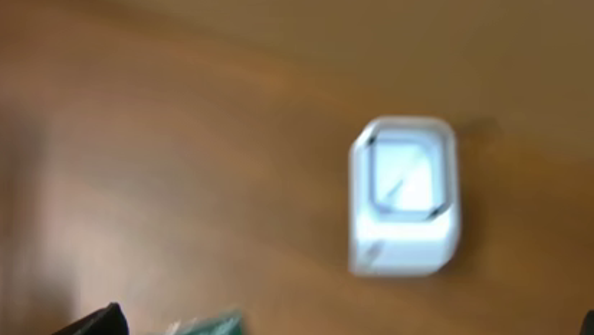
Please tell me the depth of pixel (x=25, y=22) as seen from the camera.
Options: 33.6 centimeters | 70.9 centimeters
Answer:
70.9 centimeters
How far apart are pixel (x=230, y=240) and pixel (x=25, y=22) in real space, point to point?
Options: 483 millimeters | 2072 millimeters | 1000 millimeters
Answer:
483 millimeters
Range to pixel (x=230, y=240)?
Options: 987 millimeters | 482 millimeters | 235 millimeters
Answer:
482 millimeters
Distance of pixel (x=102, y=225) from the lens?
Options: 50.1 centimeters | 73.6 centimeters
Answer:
50.1 centimeters
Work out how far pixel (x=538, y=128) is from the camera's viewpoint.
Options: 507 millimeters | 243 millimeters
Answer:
507 millimeters
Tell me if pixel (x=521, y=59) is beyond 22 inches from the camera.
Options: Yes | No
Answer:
No
